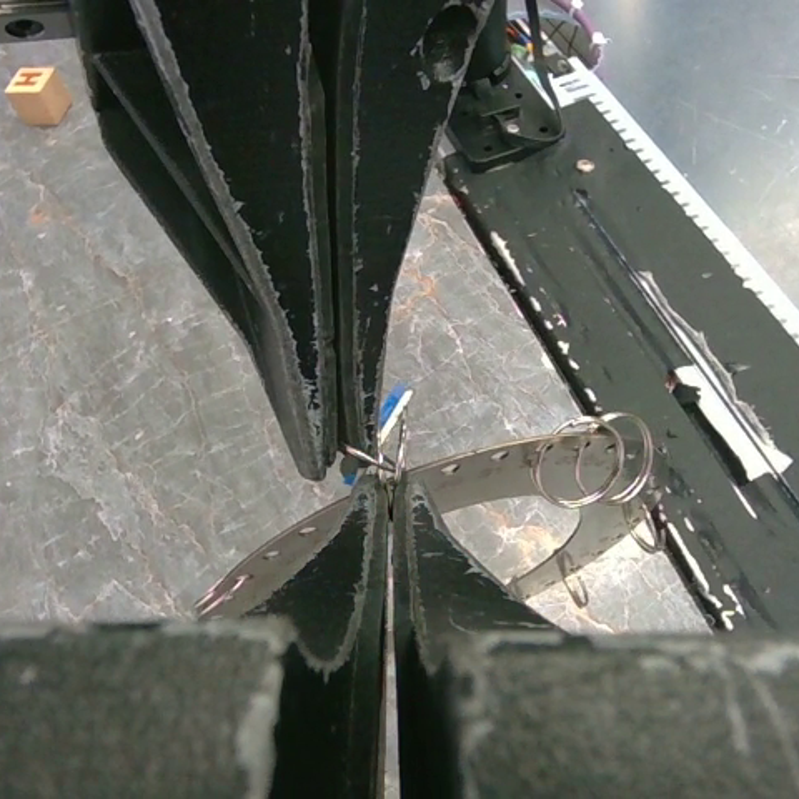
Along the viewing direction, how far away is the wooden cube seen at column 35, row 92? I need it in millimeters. 529
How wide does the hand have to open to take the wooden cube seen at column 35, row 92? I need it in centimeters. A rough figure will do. 4
